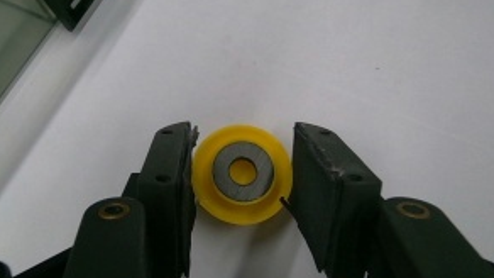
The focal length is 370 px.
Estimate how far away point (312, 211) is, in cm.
8.7
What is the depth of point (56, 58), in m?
0.14
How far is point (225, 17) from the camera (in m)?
0.14
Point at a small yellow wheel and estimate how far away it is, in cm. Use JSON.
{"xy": [244, 204], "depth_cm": 9.3}
